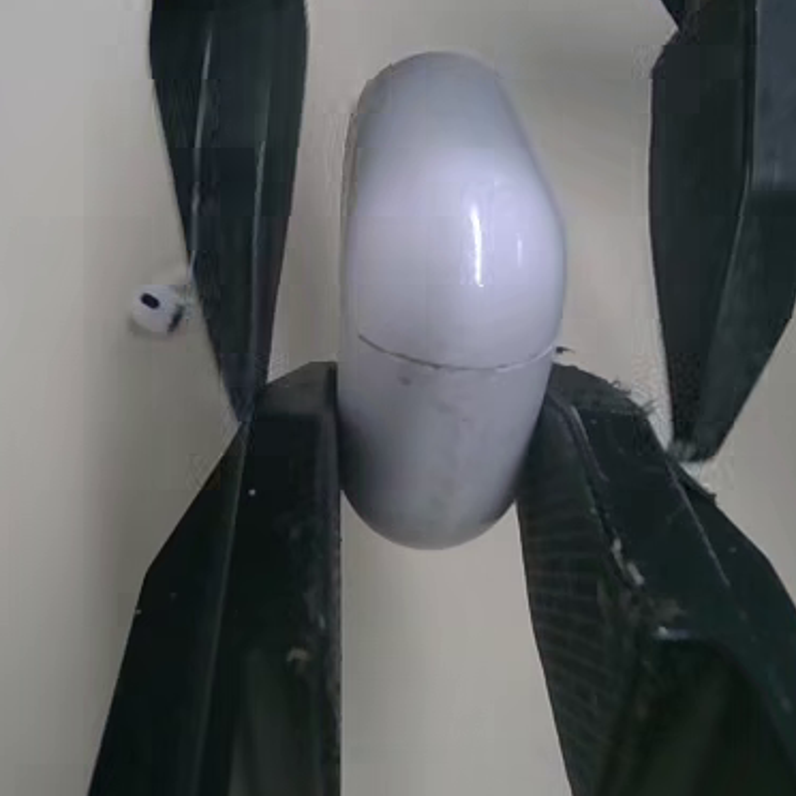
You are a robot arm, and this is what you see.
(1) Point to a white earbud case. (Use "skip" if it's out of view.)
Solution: (452, 274)
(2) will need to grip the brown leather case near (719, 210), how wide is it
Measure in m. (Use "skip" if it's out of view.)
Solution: skip
